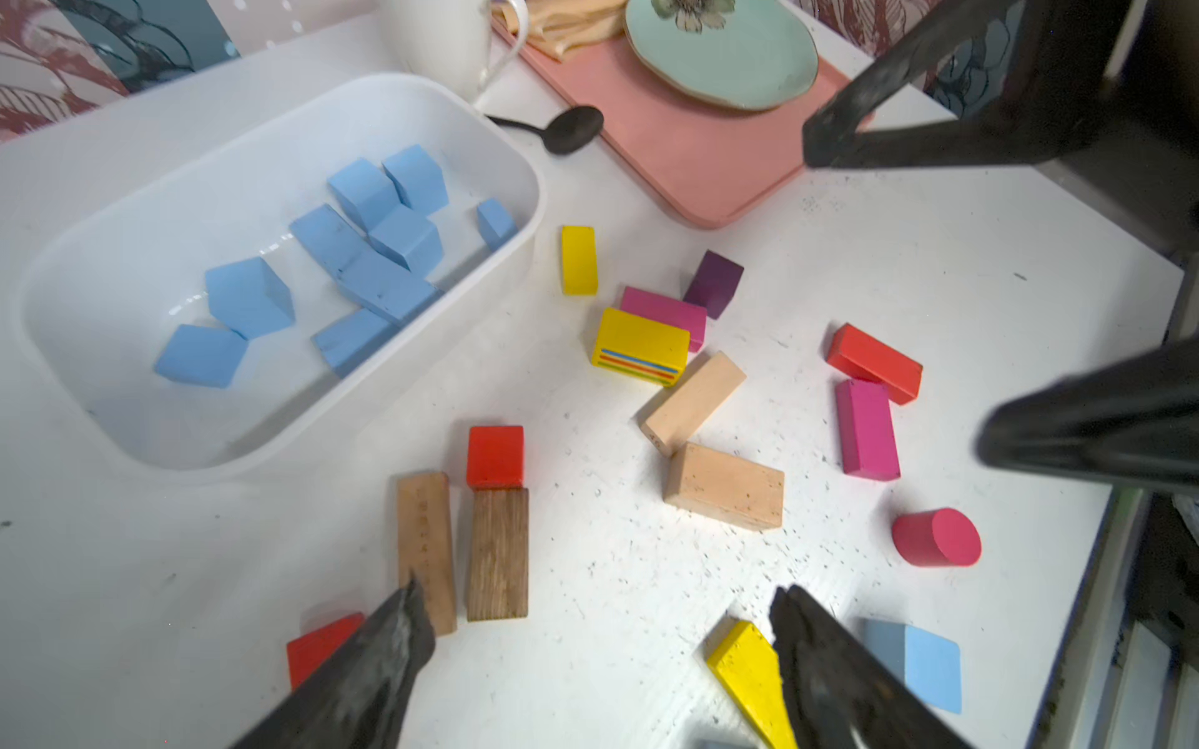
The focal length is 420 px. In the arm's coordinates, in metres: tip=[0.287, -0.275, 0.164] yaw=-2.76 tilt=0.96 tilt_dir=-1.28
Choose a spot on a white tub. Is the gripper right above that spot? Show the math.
White tub: pixel (129, 273)
Where the gripper would land: (562, 603)
Error right in the picture ≈ -0.246 m
Error up in the picture ≈ 0.152 m
Picture right, in the arm's axes = (cos(yaw), sin(yaw)) = (cos(-2.76), sin(-2.76)) = (-0.928, -0.372)
Picture up, in the arm's axes = (-sin(yaw), cos(yaw)) = (0.372, -0.928)
Move = error right · picture right + error up · picture up = -0.246 · (-0.928, -0.372) + 0.152 · (0.372, -0.928) = (0.285, -0.050) m
Goal = tip + move = (0.287, -0.275) + (0.285, -0.050) = (0.572, -0.325) m
Length of the move = √(0.285² + (-0.050)²) = 0.289 m
Lined up (within 0.02 m)? 0.289 ≥ 0.02, so no
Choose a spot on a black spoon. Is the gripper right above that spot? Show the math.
Black spoon: pixel (574, 129)
Where the gripper would land: (562, 603)
Error right in the picture ≈ -0.003 m
Error up in the picture ≈ 0.322 m
Picture right, in the arm's axes = (cos(yaw), sin(yaw)) = (cos(-2.76), sin(-2.76)) = (-0.928, -0.372)
Picture up, in the arm's axes = (-sin(yaw), cos(yaw)) = (0.372, -0.928)
Move = error right · picture right + error up · picture up = -0.003 · (-0.928, -0.372) + 0.322 · (0.372, -0.928) = (0.123, -0.298) m
Goal = tip + move = (0.287, -0.275) + (0.123, -0.298) = (0.410, -0.573) m
Length of the move = √(0.123² + (-0.298)²) = 0.322 m
Lined up (within 0.02 m)? 0.322 ≥ 0.02, so no
